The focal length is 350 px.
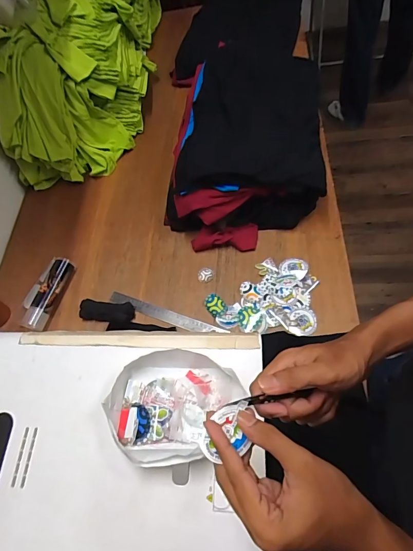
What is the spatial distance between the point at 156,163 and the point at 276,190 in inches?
16.72

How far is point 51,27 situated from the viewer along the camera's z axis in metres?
0.880

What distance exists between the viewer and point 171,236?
902 mm

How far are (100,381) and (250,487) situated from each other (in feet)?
1.200

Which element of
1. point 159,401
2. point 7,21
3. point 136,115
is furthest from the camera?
point 136,115

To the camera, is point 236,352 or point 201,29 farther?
point 201,29

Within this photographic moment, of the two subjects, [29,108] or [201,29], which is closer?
[29,108]

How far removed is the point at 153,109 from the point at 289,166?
0.586m

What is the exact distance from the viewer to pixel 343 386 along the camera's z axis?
0.333m

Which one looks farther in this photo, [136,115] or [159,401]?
[136,115]

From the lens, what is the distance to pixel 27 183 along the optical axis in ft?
3.411

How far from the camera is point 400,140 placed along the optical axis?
1.952 metres

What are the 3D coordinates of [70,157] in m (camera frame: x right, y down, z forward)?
(-0.378, -0.328, 0.965)

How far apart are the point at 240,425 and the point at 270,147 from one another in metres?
0.650

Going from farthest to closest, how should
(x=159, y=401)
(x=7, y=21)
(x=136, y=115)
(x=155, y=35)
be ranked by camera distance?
1. (x=155, y=35)
2. (x=136, y=115)
3. (x=7, y=21)
4. (x=159, y=401)

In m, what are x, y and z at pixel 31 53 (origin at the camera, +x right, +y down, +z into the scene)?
(-0.432, -0.547, 0.856)

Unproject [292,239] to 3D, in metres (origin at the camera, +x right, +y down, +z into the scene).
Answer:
(0.207, -0.087, 0.839)

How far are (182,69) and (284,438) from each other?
1.174 metres

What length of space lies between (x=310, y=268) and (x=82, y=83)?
2.461 feet

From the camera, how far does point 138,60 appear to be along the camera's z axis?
1087mm

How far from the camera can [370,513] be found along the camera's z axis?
27.8 centimetres

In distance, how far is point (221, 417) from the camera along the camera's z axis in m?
0.317

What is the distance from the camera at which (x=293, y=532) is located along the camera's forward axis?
0.854ft
